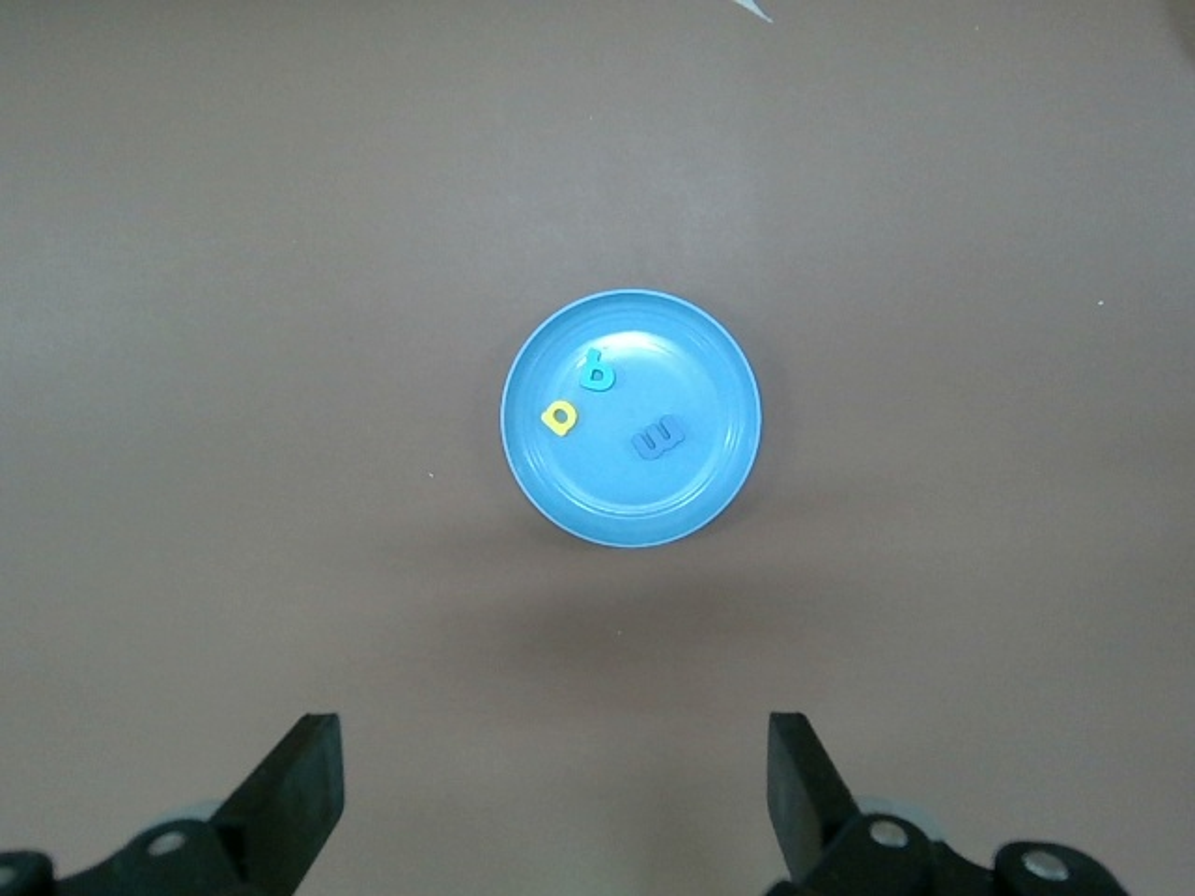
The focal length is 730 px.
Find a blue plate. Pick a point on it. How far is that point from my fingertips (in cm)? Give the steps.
Where the fingertips would meet: pixel (557, 729), depth ≈ 16.4 cm
Blue plate: pixel (632, 419), depth ≈ 56.5 cm
Ahead = object depth - fingertip depth = 56.5 - 16.4 = 40.1 cm
Right of the fingertips ≈ 3.3 cm
Down from the fingertips ≈ -9.1 cm
Total distance = √(ahead² + right² + down²) = √(40.1² + 3.3² + (-9.1)²) = 41.3 cm
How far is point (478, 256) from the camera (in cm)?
55.7
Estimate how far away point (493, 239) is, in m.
0.555
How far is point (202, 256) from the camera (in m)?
0.564
